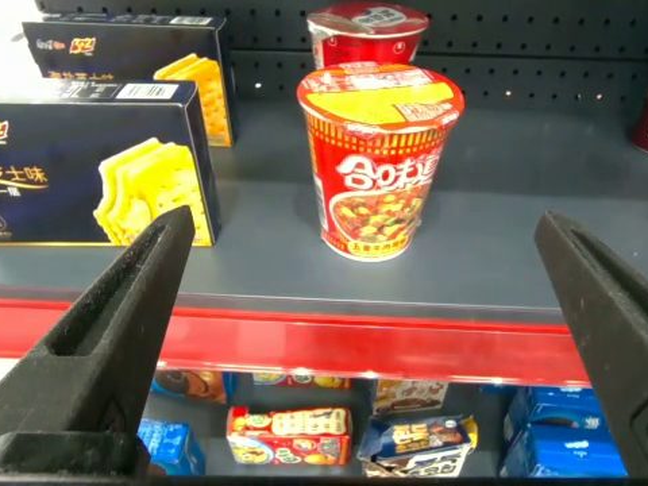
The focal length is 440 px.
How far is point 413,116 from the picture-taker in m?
0.22

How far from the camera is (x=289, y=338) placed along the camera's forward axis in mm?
260

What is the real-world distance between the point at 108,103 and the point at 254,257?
0.12 meters

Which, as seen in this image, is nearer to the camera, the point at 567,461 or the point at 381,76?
the point at 381,76

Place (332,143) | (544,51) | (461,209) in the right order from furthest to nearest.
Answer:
(544,51)
(461,209)
(332,143)

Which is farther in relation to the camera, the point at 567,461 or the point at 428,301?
the point at 567,461

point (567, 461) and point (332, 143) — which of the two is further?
point (567, 461)

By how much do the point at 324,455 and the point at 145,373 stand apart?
0.51 meters

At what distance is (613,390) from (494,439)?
580 millimetres

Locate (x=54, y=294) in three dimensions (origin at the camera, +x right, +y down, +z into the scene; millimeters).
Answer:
(-160, 31, 261)

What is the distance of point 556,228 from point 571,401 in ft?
1.60

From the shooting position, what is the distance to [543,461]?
1.484ft

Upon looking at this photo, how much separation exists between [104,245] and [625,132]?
465 millimetres

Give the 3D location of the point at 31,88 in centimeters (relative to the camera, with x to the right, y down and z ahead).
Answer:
(-15.9, -8.4, 24.1)

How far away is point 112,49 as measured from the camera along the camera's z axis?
333 mm

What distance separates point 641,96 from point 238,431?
1.894 ft

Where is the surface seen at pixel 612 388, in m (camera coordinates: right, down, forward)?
(0.059, 0.030, 0.089)

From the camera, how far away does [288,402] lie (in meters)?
0.62

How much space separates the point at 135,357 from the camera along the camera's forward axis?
0.286 feet

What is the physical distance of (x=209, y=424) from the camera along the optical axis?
1.961 ft

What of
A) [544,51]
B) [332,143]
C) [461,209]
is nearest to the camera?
[332,143]

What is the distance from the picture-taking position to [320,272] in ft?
0.90

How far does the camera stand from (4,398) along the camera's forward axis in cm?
6.7
